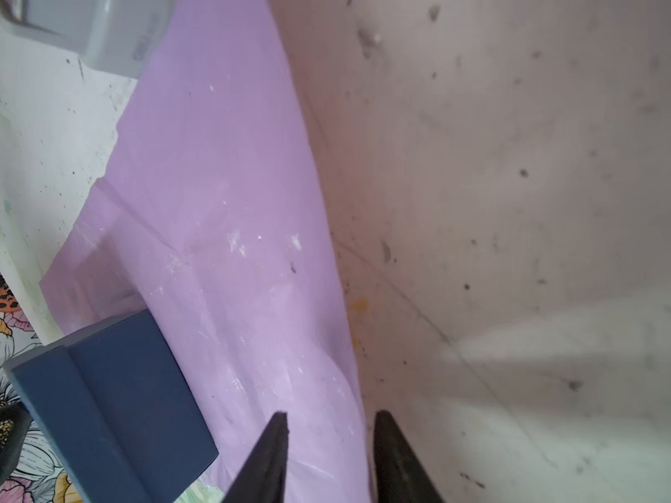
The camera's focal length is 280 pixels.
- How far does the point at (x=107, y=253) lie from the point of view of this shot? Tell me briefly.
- Approximately 8.6 inches.
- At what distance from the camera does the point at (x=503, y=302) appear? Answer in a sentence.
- That's 3.0 inches.
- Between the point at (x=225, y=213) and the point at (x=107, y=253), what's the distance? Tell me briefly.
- Approximately 6.5 inches.
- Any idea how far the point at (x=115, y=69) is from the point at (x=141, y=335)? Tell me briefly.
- About 6.3 inches apart.
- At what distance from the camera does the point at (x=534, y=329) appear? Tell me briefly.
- Looks like 3.0 inches.
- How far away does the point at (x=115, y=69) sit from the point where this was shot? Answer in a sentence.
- It's roughly 4.3 inches from the lens.
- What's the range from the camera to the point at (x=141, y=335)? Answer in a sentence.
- The camera is 7.8 inches from the point at (x=141, y=335).
